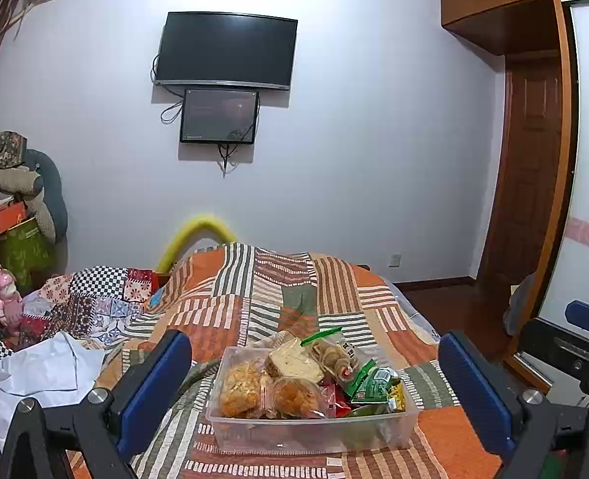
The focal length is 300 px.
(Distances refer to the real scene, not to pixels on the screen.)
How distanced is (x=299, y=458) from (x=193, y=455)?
5.32 inches

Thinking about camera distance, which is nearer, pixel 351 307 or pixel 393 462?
pixel 393 462

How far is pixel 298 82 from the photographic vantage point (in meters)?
1.509

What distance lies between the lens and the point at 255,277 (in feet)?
2.602

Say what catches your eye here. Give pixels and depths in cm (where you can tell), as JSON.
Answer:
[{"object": "wall-mounted screen", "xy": [225, 51], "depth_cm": 130.6}, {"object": "white cloth", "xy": [42, 371]}, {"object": "clear plastic bin", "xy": [311, 429]}]

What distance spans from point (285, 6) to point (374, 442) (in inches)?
74.98

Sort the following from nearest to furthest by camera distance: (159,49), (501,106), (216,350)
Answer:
(216,350) < (159,49) < (501,106)

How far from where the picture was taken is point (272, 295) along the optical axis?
2.507ft

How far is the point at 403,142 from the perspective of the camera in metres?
1.763

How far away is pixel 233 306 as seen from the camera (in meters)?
0.679

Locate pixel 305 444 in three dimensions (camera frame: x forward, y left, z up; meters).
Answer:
(0.300, -0.009, -0.245)

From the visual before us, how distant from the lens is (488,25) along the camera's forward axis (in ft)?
4.224

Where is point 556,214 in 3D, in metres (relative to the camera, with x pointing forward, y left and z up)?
(0.953, -1.154, 0.122)

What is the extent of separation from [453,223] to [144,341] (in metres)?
2.198

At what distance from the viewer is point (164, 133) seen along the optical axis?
1.423m

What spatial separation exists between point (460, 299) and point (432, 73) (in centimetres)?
168.2

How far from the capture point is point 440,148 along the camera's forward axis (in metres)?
1.843

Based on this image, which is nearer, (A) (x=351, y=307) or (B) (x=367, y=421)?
(B) (x=367, y=421)
